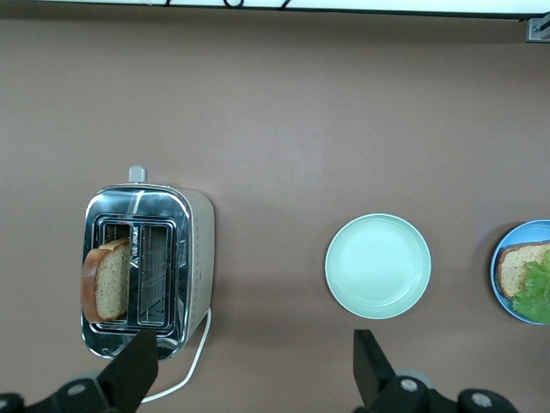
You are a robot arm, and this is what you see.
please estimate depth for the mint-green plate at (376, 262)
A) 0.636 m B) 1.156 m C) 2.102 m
A) 0.636 m
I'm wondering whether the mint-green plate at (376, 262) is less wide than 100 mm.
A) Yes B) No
B) No
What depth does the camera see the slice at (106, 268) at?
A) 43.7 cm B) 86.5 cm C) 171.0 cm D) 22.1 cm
A) 43.7 cm
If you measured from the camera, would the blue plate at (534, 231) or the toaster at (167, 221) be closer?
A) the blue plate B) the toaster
B) the toaster
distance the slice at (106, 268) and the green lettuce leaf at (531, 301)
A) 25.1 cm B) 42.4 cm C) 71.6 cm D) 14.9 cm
C) 71.6 cm
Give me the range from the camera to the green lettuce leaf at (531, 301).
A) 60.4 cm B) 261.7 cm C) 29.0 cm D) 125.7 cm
A) 60.4 cm
